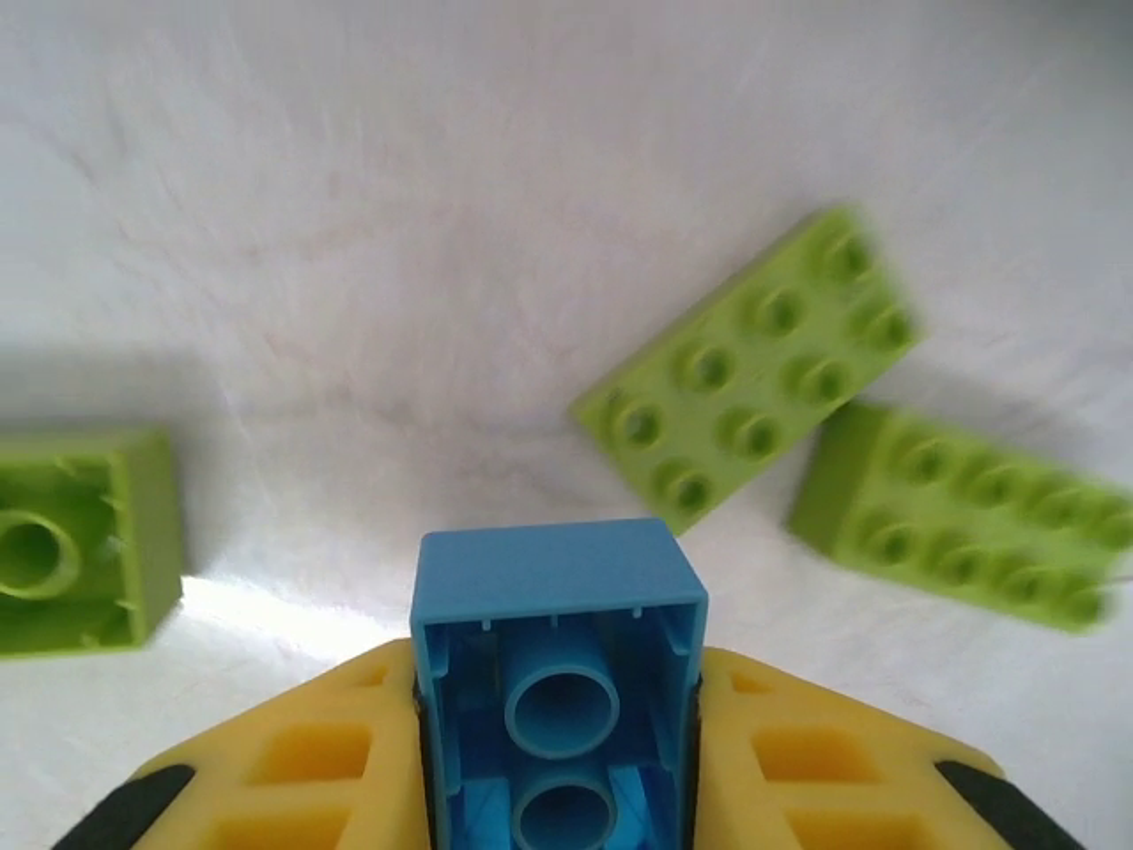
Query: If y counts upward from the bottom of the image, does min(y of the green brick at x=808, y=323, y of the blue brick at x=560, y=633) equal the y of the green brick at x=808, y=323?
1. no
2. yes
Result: 1.
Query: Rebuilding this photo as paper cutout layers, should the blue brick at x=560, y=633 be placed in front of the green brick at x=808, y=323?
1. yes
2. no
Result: 1.
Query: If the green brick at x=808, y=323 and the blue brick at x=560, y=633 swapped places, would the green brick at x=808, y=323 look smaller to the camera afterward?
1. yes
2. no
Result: 2.
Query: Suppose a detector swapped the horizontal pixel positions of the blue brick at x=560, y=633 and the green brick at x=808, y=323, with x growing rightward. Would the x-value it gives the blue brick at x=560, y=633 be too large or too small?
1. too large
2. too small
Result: 1.
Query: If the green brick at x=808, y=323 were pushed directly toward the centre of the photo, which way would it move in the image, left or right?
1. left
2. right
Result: 1.
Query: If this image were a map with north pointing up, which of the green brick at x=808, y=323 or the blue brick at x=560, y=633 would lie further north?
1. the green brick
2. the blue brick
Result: 1.
